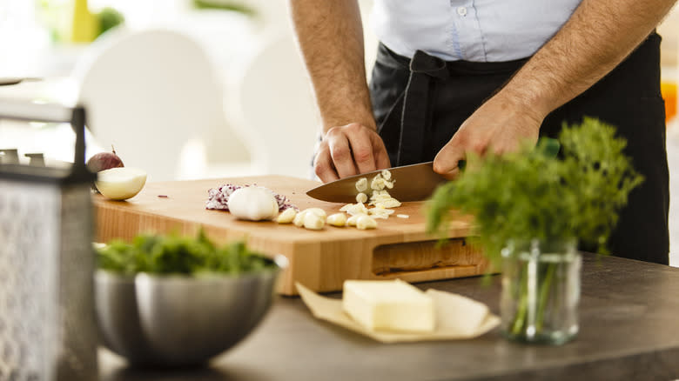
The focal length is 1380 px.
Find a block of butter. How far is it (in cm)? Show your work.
Pixel: (388, 305)
Edges: (343, 295), (434, 316)
Span in the image = √((434 − 343)² + (316 − 295)²) = 93 px
True span ≈ 8.8 cm
Distance from the camera = focal length × true span ÷ span in the image = 1380 × 8.8 ÷ 93 = 130.6 cm
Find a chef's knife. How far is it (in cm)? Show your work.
Pixel: (404, 181)
Edges: (308, 195), (559, 148)
Span in the image = √((559 − 308)² + (195 − 148)²) = 255 px
True span ≈ 34.4 cm
Distance from the camera = focal length × true span ÷ span in the image = 1380 × 34.4 ÷ 255 = 186.2 cm
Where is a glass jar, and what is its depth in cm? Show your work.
Pixel: (541, 290)
Edges: (537, 342), (543, 241)
Span in the image = √((543 − 537)² + (342 − 241)²) = 101 px
True span ≈ 9.2 cm
Distance from the camera = focal length × true span ÷ span in the image = 1380 × 9.2 ÷ 101 = 125.7 cm
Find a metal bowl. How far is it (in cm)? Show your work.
Pixel: (180, 313)
Edges: (98, 324), (271, 303)
Span in the image = √((271 − 98)² + (324 − 303)²) = 174 px
True span ≈ 14.5 cm
Distance from the camera = focal length × true span ÷ span in the image = 1380 × 14.5 ÷ 174 = 115.0 cm
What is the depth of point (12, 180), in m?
1.122
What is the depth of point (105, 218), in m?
1.762
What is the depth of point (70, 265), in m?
1.114
